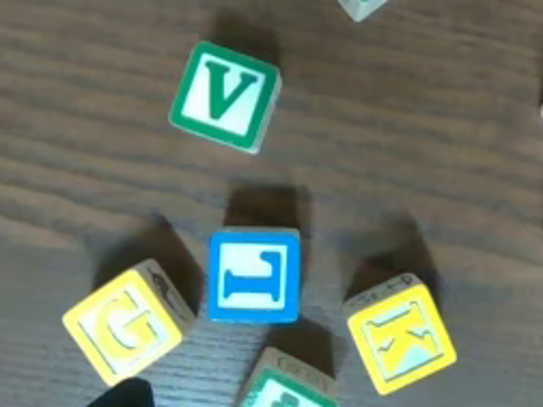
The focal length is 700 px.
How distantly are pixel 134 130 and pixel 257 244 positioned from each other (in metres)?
0.07

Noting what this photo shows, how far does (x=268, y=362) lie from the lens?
0.25 metres

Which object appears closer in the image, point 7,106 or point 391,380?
point 391,380

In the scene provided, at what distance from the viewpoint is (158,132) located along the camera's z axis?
0.891 ft

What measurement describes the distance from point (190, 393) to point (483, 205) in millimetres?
133

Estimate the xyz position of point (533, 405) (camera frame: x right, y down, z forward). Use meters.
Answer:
(0.103, 0.080, 0.267)

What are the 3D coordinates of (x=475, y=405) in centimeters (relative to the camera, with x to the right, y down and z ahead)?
(8.0, 7.9, 26.9)

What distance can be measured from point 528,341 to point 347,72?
0.13 m

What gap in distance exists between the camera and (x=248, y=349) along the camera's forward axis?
0.895ft

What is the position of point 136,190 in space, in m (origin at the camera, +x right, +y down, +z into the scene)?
(-0.050, -0.005, 0.273)

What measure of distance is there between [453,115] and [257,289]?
101mm

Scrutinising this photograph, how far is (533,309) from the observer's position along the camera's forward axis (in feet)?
0.87

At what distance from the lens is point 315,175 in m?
0.27

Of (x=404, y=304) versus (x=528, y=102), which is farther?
(x=528, y=102)

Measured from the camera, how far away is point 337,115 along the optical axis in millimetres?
268

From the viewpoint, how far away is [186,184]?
0.27 meters

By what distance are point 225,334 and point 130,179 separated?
2.71 inches

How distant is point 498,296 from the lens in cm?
26.7

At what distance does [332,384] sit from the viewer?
0.26 meters

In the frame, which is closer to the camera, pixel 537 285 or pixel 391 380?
pixel 391 380

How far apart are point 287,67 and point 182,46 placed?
41mm
